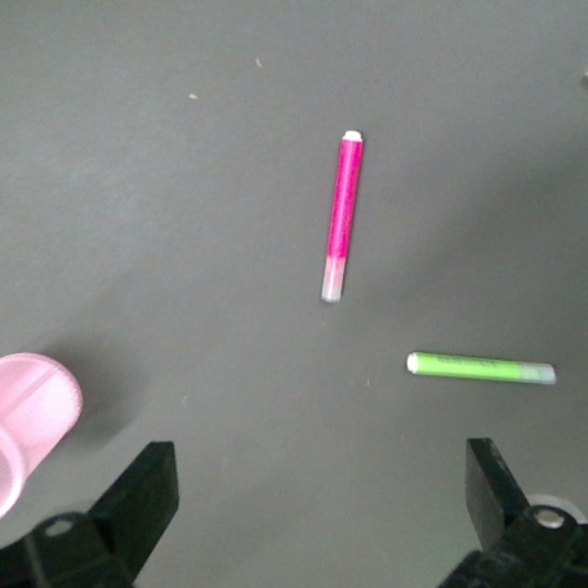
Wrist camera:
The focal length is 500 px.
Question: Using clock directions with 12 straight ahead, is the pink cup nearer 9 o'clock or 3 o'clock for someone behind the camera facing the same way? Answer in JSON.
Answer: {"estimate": "9 o'clock"}

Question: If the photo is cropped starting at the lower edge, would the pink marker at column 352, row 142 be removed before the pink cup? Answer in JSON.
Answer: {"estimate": "no"}

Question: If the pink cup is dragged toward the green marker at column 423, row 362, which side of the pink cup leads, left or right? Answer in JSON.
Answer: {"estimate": "right"}

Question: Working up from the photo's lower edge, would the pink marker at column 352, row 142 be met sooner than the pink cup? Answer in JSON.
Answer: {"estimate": "no"}

